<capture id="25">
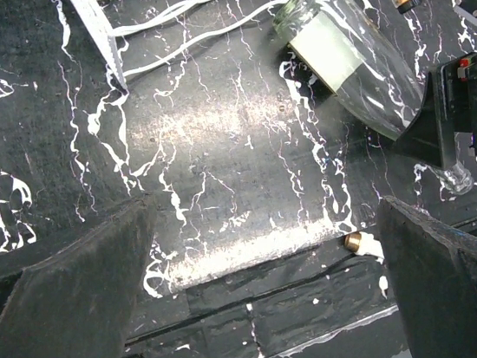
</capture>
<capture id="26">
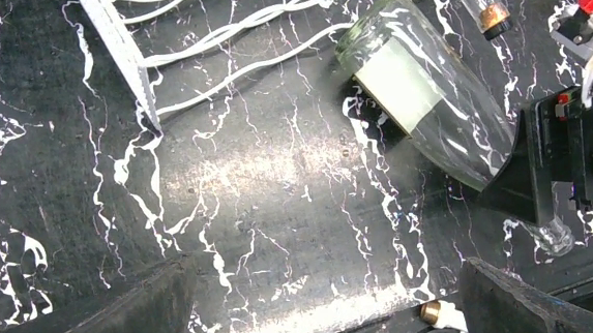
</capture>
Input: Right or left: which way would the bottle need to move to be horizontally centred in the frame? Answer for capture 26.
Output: Left.
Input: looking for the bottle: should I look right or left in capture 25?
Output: Right.
